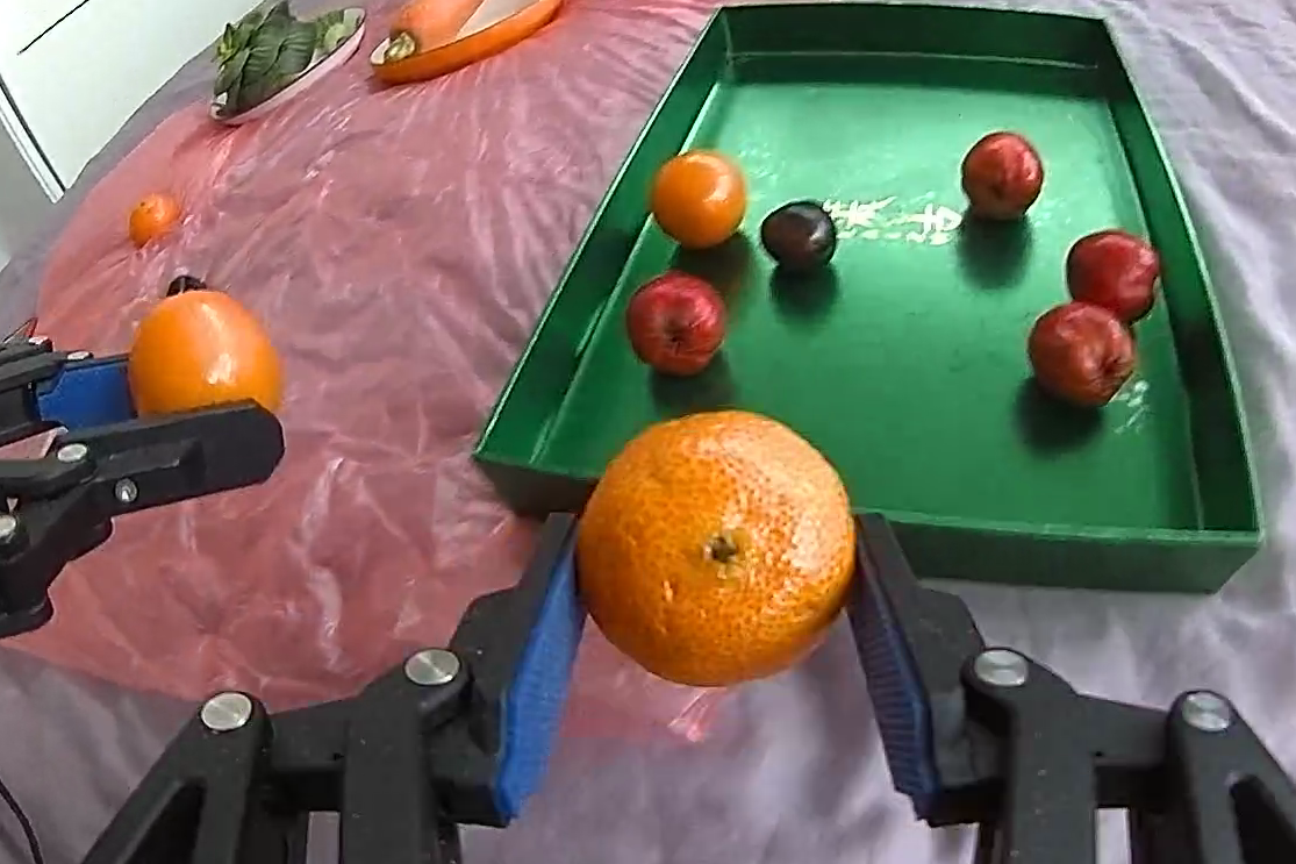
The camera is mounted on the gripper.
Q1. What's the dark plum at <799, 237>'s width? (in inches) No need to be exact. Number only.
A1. 1

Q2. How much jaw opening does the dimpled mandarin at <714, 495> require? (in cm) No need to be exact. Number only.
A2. 4

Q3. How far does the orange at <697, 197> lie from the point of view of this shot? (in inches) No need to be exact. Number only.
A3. 10

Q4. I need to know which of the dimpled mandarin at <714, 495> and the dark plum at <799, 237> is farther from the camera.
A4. dark plum

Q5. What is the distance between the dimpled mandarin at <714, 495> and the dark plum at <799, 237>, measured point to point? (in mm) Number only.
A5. 166

